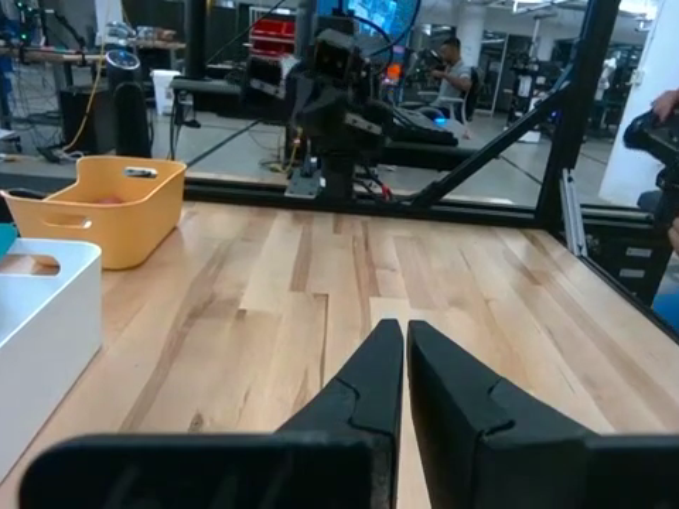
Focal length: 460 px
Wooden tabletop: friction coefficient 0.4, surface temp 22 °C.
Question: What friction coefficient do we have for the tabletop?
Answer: 0.4

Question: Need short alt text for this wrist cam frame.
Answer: Black gripper over a wooden tabletop with bins on the left and a robotics workshop in the background.

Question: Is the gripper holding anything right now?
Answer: No, the fingers have nothing between them.

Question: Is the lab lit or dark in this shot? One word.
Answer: Lit

Question: Need depth of the spot at [569, 286] from the camera. Roughly is fine.
Answer: Around 567 millimetres.

